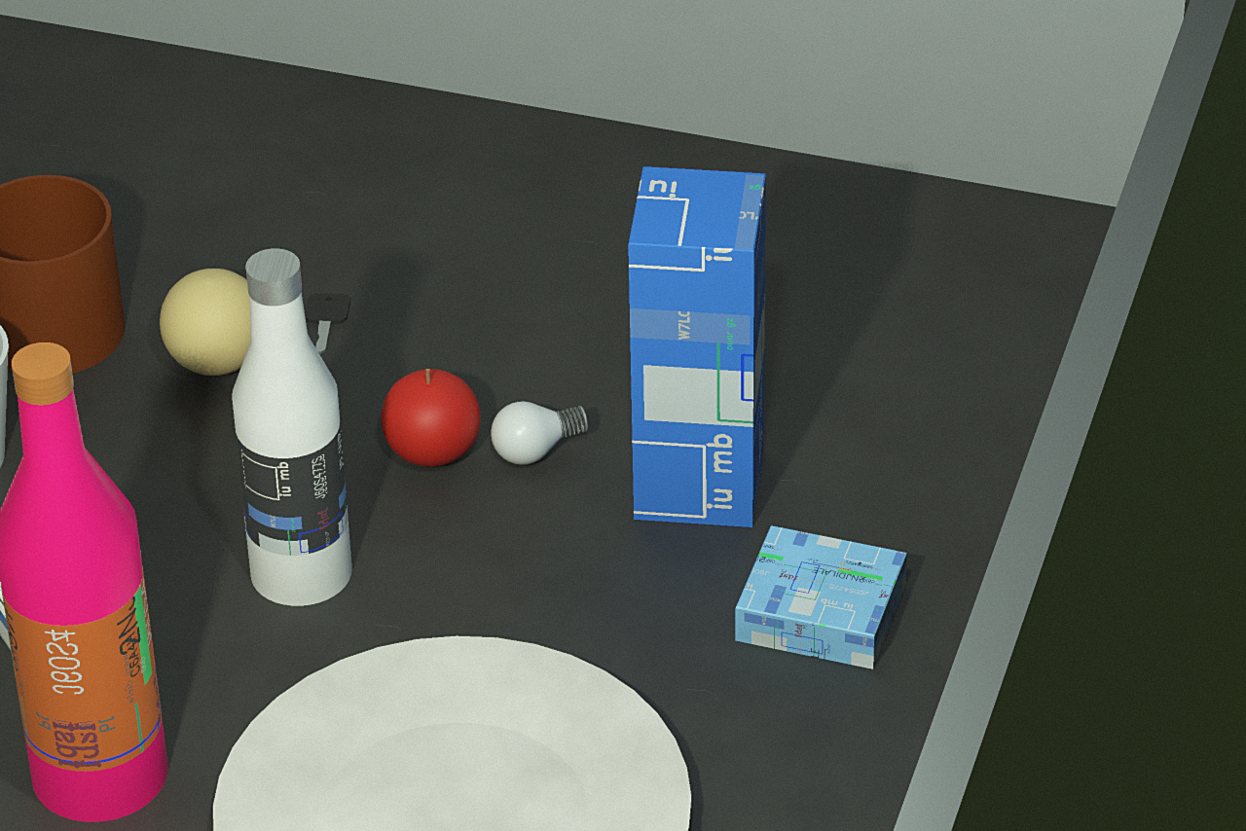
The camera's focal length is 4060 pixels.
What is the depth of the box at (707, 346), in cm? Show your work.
Actual span ≈ 7.7 cm
Edge pixels: (631, 346), (763, 347)
Apparent span = √((763 − 631)² + (347 − 346)²) = 132 px
Depth = focal length × actual span ÷ apparent span = 4060 × 7.7 ÷ 132 = 236.8 cm
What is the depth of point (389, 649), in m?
2.322
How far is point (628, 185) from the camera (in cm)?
268.0
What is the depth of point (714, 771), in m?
2.270
